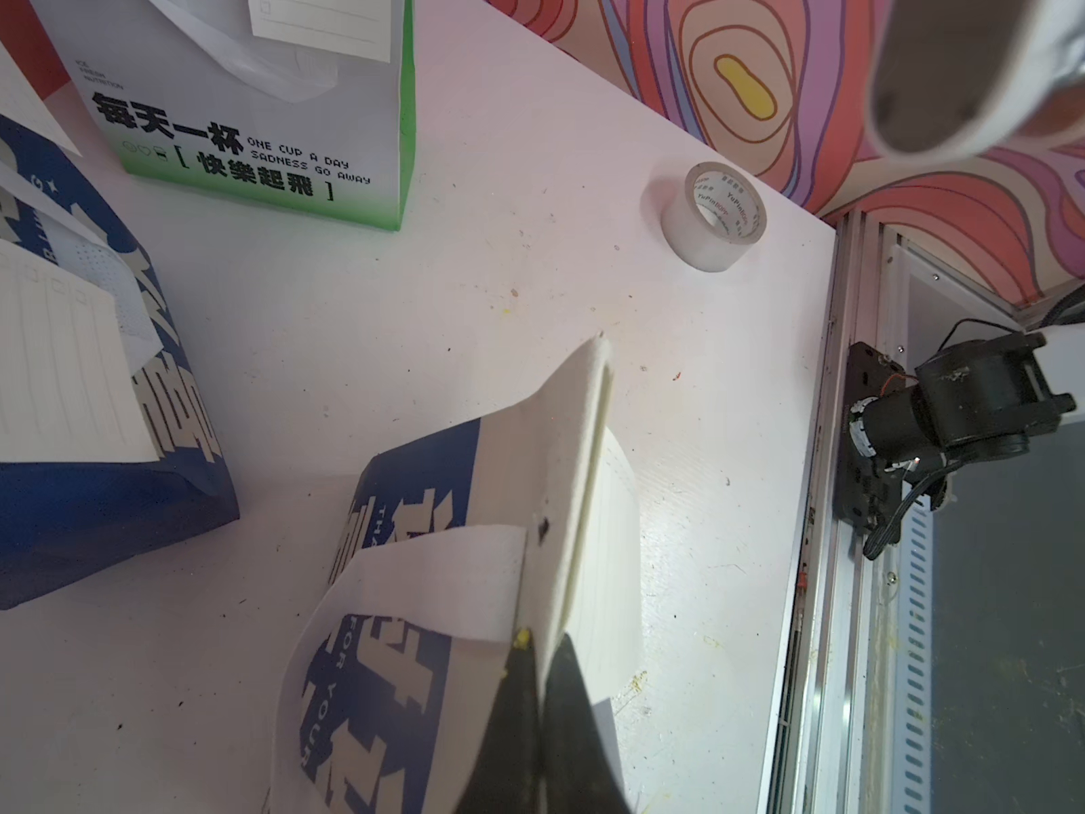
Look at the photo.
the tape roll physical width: 4.3 inches
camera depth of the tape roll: 17.9 inches
